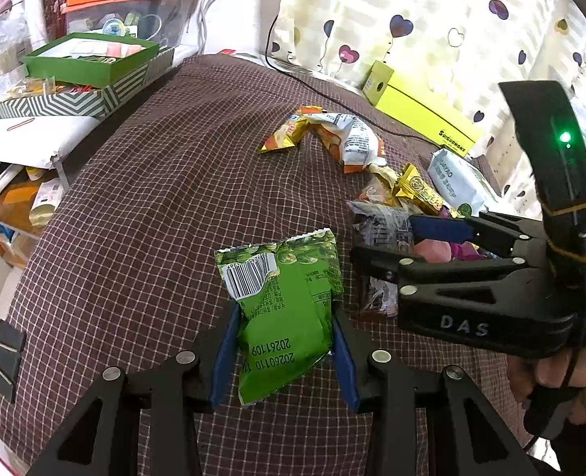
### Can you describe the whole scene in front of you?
A black two-fingered gripper is around a shiny green packet above a brown, textured surface. Several other snack-like wrappers lie behind it, near a yellow box and a pale curtain. On the right, a hand is by another black gripper device with a small green light.

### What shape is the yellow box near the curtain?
A long rectangular box

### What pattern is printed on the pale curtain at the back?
Dangling hearts

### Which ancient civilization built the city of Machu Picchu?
The Inca civilization built Machu Picchu.

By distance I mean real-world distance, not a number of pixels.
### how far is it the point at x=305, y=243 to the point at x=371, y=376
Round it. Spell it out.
Eight centimetres

